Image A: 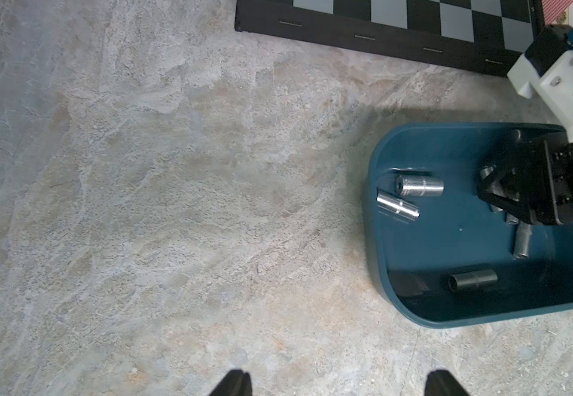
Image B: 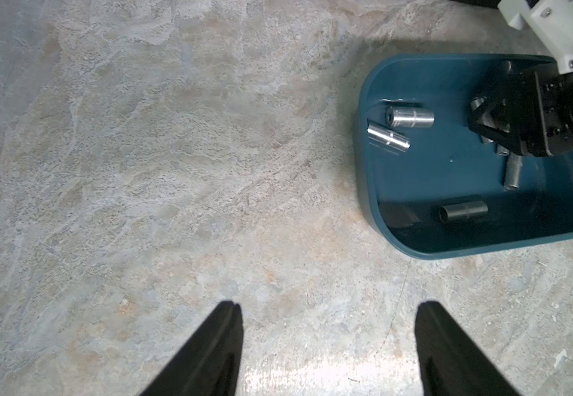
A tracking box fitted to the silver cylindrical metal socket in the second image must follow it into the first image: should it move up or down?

Down.

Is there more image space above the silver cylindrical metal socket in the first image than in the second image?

Yes.

